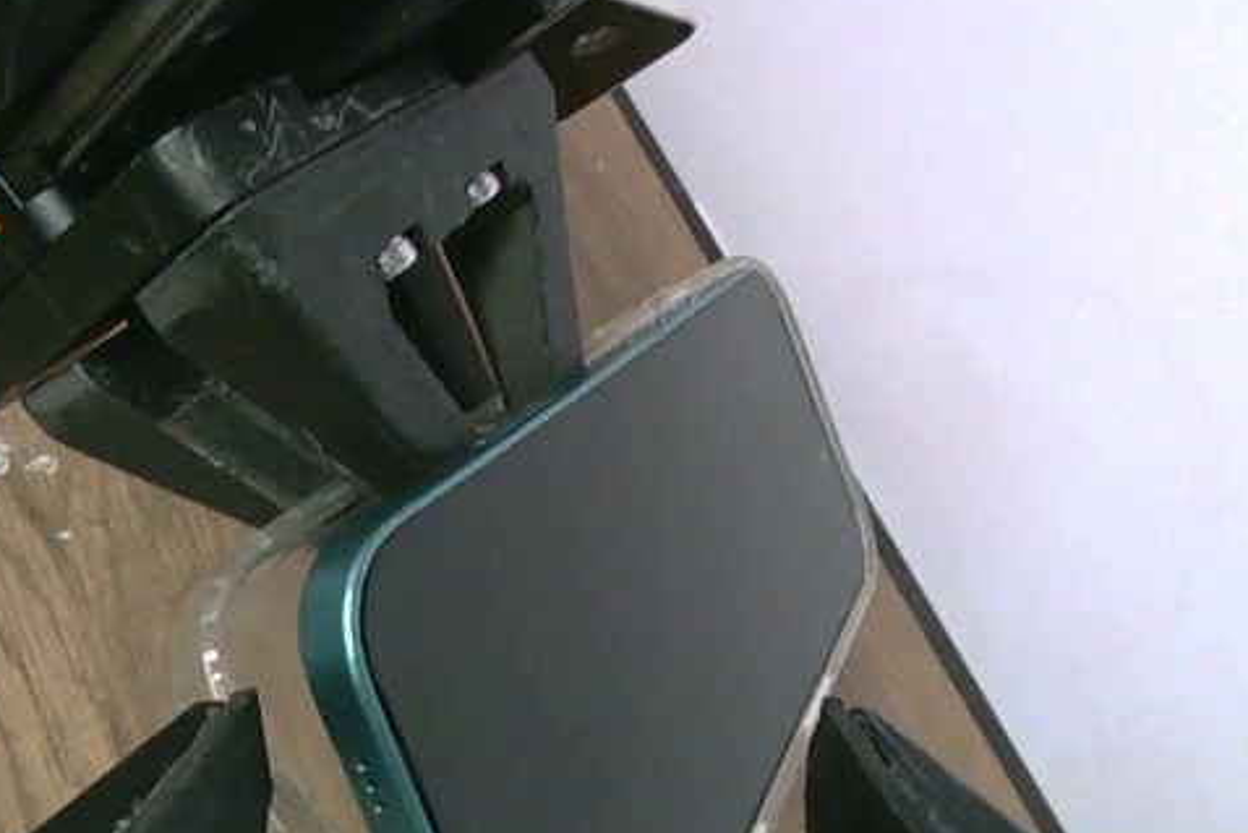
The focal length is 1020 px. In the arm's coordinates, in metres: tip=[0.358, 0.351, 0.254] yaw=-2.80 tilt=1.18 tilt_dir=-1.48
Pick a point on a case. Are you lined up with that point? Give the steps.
Case: at (238, 625)
Going straight down, the gripper lands at: (508, 798)
Error right in the image: about -0.027 m
Error up in the image: about 0.016 m
Image right, in the arm's axes = (cos(yaw), sin(yaw)) = (cos(-2.80), sin(-2.80)) = (-0.942, -0.335)
Image up, in the arm's axes = (-sin(yaw), cos(yaw)) = (0.335, -0.942)
Move = error right * image right + error up * image up = -0.027 * (-0.942, -0.335) + 0.016 * (0.335, -0.942) = (0.031, -0.006) m
Goal = tip + move = (0.358, 0.351) + (0.031, -0.006) = (0.389, 0.345) m
Length of the move = sqrt(0.031^2 + (-0.006)^2) = 0.032 m
Lined up (within 0.02 m)? 0.032 >= 0.02, so no
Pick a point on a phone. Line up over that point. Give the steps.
Phone: at (575, 648)
Going straight down, the gripper lands at: (508, 798)
Error right in the image: about 0.010 m
Error up in the image: about 0.019 m
Image right, in the arm's axes = (cos(yaw), sin(yaw)) = (cos(-2.80), sin(-2.80)) = (-0.942, -0.335)
Image up, in the arm's axes = (-sin(yaw), cos(yaw)) = (0.335, -0.942)
Move = error right * image right + error up * image up = 0.010 * (-0.942, -0.335) + 0.019 * (0.335, -0.942) = (-0.003, -0.021) m
Goal = tip + move = (0.358, 0.351) + (-0.003, -0.021) = (0.355, 0.330) m
Length of the move = sqrt((-0.003)^2 + (-0.021)^2) = 0.021 m
Lined up before moving (within 0.02 m)? 0.021 >= 0.02, so no
